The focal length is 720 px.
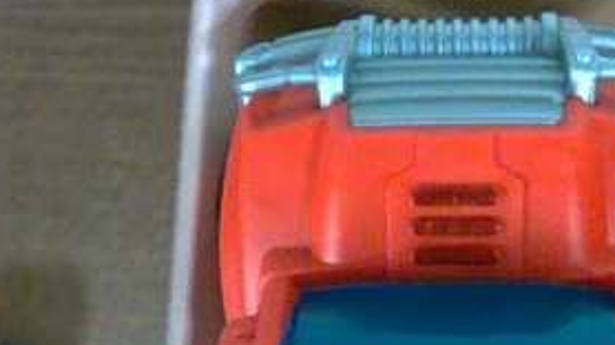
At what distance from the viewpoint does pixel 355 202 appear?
8.4 centimetres

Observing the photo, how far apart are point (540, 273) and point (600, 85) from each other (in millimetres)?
26

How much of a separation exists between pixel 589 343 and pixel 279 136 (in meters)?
0.045

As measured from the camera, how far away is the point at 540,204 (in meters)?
0.079

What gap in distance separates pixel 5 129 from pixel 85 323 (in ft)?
0.229

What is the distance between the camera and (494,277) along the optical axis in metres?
0.080

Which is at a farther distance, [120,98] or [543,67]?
[120,98]

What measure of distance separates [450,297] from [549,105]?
26 mm

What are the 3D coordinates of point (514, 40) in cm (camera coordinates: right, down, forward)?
(2.6, -1.7, 9.0)

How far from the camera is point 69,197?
0.795 ft

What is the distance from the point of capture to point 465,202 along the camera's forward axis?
81 millimetres

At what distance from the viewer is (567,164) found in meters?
0.080

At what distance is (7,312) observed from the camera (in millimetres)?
246

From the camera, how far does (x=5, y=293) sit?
0.247m

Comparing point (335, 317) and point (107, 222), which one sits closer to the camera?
point (335, 317)

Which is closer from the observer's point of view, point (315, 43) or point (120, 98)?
point (315, 43)

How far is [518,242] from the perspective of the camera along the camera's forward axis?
7.9cm

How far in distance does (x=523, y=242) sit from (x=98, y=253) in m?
0.181

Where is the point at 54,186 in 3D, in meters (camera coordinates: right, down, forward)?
(-0.079, 0.005, 0.245)

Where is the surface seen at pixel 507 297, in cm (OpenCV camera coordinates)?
(2.2, 1.4, 7.7)
